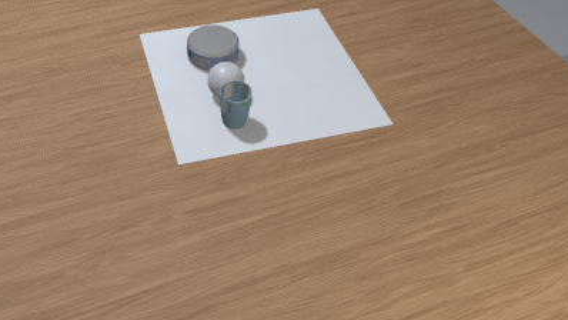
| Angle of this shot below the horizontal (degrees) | 48 deg |
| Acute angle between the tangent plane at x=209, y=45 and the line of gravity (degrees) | 90 deg |
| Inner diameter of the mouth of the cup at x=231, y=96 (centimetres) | 4.4 cm |
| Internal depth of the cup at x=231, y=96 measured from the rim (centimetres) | 5.5 cm |
